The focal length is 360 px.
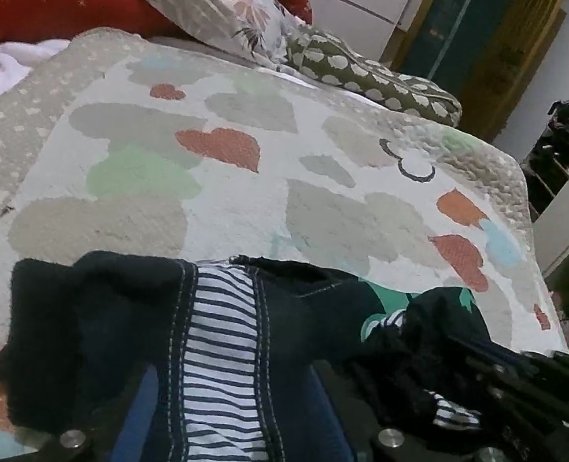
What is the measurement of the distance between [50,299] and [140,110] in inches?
11.51

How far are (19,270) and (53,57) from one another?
42.0cm

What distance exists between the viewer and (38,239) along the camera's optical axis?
19.4 cm

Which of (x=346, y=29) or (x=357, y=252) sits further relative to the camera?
(x=346, y=29)

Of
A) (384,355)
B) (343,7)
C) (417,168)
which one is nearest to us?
(384,355)

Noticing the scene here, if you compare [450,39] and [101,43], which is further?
[450,39]

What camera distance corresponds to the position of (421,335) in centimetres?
20.3

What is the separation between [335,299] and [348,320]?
0.017m

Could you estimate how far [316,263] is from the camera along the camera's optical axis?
28.0cm

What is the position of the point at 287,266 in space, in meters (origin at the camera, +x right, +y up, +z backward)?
(0.002, -0.023, -0.233)

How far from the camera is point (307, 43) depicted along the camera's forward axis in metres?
0.669

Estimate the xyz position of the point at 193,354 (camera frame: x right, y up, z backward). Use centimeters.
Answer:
(-4.3, -5.8, -15.7)

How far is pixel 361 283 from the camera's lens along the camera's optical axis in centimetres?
26.1

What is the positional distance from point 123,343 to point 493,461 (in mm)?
144

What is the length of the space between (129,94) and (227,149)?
15.1cm

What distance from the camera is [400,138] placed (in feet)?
2.038

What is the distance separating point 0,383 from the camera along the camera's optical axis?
0.120 m

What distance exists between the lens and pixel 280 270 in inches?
8.97

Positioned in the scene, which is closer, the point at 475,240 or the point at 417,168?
the point at 475,240

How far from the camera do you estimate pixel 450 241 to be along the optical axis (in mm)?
407

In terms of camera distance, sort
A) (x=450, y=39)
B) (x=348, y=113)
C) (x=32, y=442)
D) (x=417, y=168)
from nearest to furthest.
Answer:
(x=32, y=442), (x=417, y=168), (x=348, y=113), (x=450, y=39)

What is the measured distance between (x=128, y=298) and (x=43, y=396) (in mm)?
60

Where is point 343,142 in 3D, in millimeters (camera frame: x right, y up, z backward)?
(84, 125, -487)
